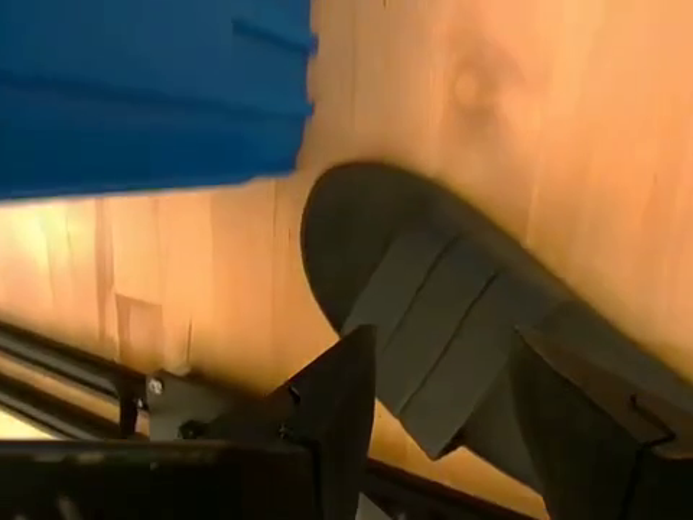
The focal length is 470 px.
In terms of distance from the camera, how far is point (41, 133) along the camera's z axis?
138 mm

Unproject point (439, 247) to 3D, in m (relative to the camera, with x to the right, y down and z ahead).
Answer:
(0.041, -0.005, 0.201)

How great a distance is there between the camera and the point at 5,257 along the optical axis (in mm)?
410

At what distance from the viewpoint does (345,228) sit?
0.23m

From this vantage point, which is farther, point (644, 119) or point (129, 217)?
point (129, 217)

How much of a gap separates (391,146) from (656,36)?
0.12 m

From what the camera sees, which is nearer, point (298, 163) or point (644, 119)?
point (644, 119)

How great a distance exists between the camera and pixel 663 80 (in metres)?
0.18

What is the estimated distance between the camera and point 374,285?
21.7 cm

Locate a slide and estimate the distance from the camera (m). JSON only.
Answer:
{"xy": [468, 340], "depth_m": 0.196}

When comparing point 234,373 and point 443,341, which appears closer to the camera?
point 443,341

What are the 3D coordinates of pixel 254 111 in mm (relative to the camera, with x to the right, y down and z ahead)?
(-40, -66, 212)

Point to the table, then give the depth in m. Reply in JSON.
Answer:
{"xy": [612, 172], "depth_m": 0.191}

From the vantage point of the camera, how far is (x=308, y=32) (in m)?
0.23

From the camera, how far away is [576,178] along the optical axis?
199 millimetres

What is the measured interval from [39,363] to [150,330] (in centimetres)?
11.4

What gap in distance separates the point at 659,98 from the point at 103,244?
0.35 meters

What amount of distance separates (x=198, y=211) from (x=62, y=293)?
16.4cm

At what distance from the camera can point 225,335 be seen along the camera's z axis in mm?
315
